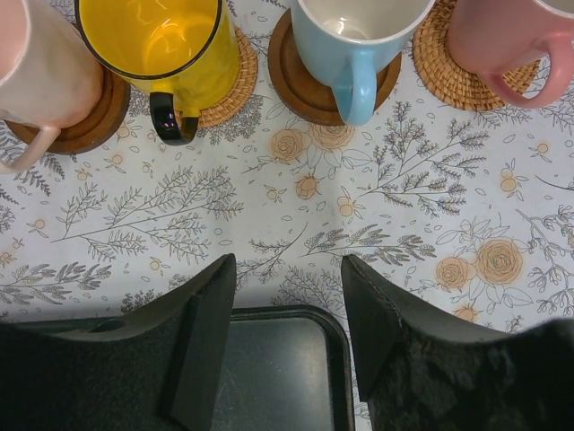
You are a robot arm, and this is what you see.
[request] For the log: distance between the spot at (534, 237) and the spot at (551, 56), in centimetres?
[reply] Estimated: 15.4 centimetres.
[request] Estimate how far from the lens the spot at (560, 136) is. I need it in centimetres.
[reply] The spot at (560, 136) sits about 29.3 centimetres away.
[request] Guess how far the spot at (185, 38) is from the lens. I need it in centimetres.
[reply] The camera is 28.2 centimetres from the spot at (185, 38).
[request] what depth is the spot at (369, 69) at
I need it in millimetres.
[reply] Depth: 194 millimetres.
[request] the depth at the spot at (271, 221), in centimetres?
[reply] Roughly 29.8 centimetres from the viewpoint.
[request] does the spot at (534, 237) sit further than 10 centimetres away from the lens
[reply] Yep
